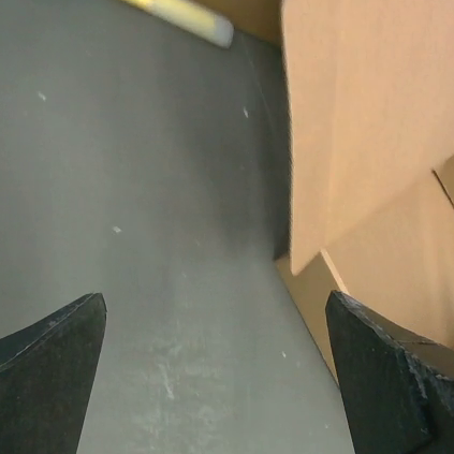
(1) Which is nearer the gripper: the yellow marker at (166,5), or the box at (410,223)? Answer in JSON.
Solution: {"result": "yellow marker"}
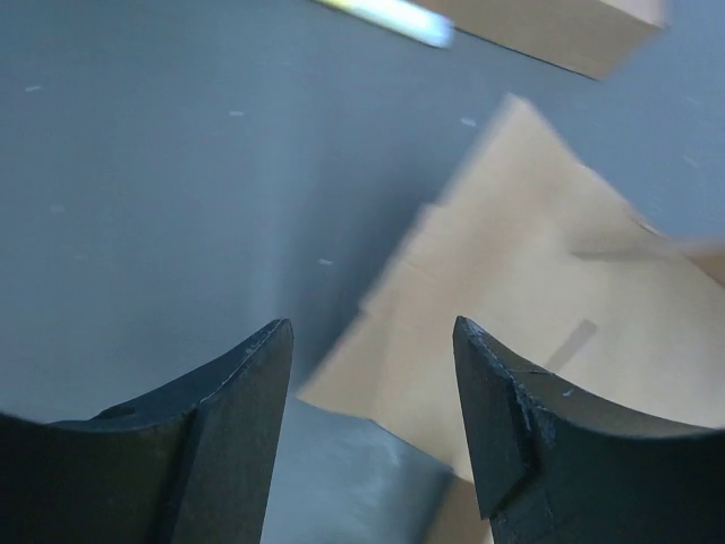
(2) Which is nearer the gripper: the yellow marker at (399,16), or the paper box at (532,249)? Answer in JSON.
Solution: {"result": "paper box"}
